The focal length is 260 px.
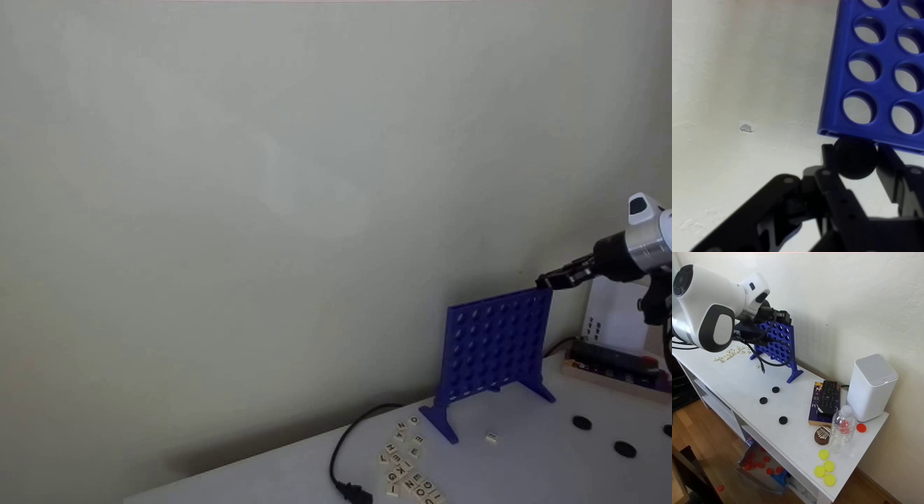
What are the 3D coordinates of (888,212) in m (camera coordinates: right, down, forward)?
(0.106, 0.102, 0.295)

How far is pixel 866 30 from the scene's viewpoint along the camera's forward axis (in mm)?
198

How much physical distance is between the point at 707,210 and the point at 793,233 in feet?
0.58

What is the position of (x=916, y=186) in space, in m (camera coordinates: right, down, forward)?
(0.050, 0.026, 0.106)

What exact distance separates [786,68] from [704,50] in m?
0.10

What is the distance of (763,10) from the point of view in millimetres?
326

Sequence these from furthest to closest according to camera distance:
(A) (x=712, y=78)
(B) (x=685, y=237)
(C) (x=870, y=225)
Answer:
(A) (x=712, y=78) > (B) (x=685, y=237) > (C) (x=870, y=225)

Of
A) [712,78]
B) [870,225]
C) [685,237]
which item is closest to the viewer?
[870,225]

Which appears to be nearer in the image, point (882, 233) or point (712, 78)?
point (882, 233)

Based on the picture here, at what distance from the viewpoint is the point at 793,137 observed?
0.977 ft

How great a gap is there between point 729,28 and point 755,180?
0.18m

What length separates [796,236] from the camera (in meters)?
0.28

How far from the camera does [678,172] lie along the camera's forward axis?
273 mm

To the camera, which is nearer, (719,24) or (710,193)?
(710,193)

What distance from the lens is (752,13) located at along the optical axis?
0.32 metres

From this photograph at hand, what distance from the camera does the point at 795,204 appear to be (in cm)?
11.6

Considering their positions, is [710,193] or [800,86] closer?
[710,193]

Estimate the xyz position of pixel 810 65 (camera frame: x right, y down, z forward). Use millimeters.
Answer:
(16, -75, 319)

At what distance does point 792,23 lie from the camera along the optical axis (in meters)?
0.33

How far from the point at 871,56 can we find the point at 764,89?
15.2 centimetres

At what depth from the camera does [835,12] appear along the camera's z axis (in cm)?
33.9

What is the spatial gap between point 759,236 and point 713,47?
26.6 cm

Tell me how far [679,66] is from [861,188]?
0.824 feet
